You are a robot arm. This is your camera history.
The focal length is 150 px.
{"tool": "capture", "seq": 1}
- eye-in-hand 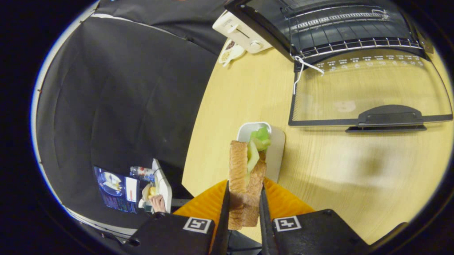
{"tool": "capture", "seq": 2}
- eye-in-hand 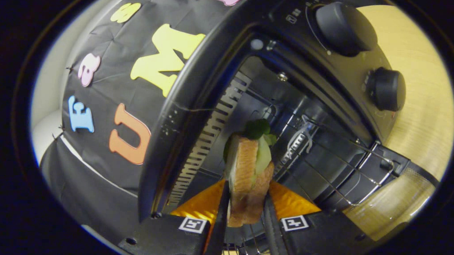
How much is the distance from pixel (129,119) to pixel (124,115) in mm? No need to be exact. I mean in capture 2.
Roughly 43 mm.
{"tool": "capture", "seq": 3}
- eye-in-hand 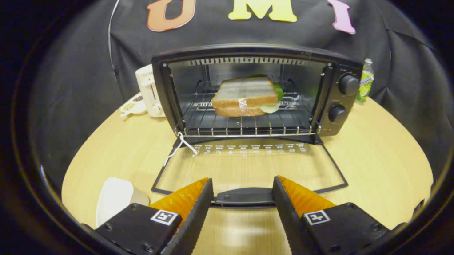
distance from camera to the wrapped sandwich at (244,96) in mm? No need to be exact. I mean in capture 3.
Somewhere near 211 mm.
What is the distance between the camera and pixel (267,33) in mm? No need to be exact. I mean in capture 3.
It's roughly 514 mm from the lens.
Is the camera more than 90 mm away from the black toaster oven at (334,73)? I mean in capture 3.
Yes.
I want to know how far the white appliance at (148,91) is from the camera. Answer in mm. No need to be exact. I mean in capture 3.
Roughly 307 mm.
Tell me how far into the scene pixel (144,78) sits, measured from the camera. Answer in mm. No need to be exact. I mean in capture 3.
Looks like 288 mm.
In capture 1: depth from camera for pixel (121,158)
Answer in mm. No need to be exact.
Somewhere near 796 mm.
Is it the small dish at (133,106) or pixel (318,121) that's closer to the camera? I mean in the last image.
Pixel (318,121) is in front.
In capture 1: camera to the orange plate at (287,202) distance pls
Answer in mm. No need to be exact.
The depth is 86 mm.
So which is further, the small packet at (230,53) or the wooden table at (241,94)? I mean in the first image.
I'd go with the small packet.
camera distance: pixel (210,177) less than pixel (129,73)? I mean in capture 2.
Yes.
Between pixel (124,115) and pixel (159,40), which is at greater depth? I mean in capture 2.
Farther: pixel (124,115)
